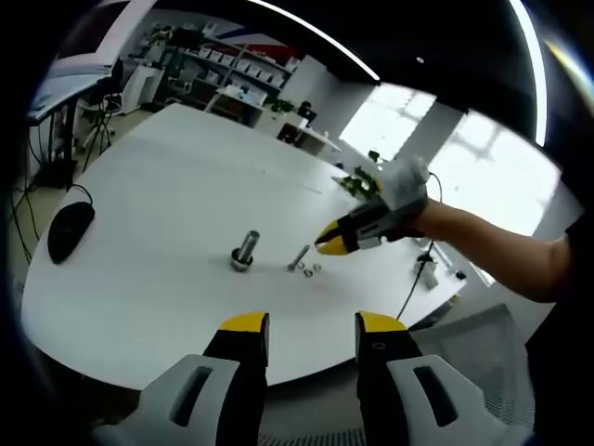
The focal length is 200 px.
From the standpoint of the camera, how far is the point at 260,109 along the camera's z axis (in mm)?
2632

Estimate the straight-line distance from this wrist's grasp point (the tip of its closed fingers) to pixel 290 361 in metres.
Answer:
0.154

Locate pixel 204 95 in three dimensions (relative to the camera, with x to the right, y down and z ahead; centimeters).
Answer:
(-253.1, -326.7, 355.1)

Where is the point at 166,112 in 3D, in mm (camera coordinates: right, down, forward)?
(-626, -511, 595)

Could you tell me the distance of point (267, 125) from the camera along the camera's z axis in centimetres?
272.9

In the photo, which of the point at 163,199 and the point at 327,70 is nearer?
the point at 163,199

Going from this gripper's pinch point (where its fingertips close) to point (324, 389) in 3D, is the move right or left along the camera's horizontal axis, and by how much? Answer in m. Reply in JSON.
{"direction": "right", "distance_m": 0.026}

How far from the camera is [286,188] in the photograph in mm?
630

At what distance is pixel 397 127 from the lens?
3.186 meters

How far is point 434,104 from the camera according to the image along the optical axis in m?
2.544

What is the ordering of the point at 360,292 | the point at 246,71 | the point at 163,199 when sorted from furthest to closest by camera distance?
the point at 246,71, the point at 360,292, the point at 163,199

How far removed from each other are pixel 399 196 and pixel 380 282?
1.110 ft

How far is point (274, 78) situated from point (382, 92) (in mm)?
2808

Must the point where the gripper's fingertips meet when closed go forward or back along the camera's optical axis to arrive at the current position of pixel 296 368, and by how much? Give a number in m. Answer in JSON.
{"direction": "forward", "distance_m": 0.085}

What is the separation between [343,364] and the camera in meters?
0.252

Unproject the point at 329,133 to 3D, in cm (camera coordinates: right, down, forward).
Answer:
(58.5, -242.3, 462.9)

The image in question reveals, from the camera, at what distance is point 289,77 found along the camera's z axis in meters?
4.163

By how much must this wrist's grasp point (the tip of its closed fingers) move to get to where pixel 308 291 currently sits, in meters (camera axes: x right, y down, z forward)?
(0.005, 0.062, 0.211)

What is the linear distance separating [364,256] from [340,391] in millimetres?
400

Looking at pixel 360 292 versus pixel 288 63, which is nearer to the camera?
pixel 360 292

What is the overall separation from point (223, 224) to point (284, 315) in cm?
19.7

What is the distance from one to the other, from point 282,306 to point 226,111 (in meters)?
4.587

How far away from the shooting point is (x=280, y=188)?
605mm

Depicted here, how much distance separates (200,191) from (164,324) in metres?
0.289

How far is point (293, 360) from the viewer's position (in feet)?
0.711

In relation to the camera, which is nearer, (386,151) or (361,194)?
(361,194)

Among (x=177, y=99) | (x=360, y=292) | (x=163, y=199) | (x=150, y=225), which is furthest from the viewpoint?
(x=177, y=99)
